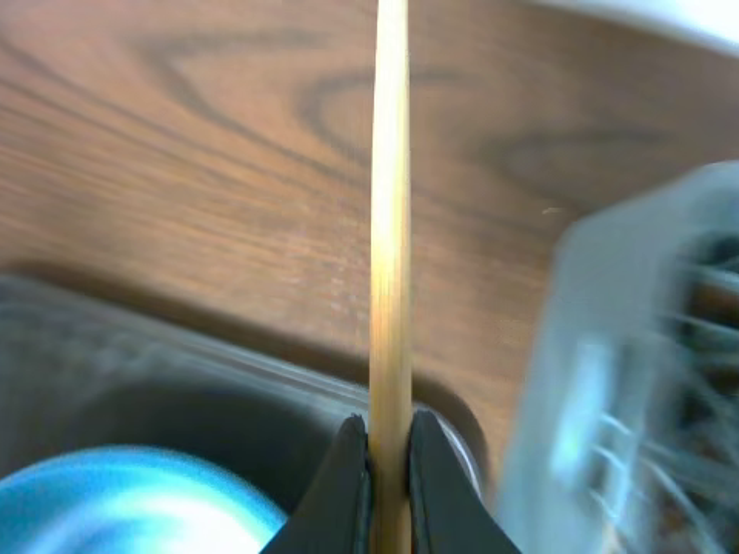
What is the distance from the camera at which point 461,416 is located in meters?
0.256

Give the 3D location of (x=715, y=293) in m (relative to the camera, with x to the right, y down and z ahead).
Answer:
(0.176, 0.008, 0.250)

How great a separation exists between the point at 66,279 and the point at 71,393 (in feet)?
0.196

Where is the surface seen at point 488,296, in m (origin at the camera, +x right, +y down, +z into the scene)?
(0.064, 0.010, 0.266)

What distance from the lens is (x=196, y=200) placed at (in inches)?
10.78

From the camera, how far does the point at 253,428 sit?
0.836ft

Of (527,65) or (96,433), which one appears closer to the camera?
(96,433)

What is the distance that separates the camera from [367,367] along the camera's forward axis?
25.9 centimetres

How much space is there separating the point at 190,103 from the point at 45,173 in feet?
0.289

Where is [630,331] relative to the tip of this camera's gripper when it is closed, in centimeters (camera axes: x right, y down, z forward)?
(9.3, -1.5, 8.2)

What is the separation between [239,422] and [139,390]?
0.178ft

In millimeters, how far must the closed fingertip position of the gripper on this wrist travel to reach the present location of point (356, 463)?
20

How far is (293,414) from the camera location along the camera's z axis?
0.838 feet

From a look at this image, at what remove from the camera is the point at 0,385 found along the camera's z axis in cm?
25.7

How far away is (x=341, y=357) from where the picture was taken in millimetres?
260

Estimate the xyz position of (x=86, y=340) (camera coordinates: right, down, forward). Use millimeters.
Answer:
(-147, 33, 260)

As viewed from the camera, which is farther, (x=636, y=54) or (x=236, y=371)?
(x=636, y=54)

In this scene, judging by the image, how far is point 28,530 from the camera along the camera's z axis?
22.8 cm

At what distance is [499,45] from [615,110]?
7.5cm

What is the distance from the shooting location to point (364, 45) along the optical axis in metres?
0.285

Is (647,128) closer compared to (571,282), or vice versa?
(571,282)

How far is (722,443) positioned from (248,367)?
0.239 metres

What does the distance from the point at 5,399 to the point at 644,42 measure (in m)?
0.400

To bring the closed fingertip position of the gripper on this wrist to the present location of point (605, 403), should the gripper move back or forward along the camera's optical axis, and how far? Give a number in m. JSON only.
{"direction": "forward", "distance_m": 0.086}

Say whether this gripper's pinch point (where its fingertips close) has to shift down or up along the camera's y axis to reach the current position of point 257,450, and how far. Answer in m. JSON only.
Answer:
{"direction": "down", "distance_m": 0.053}
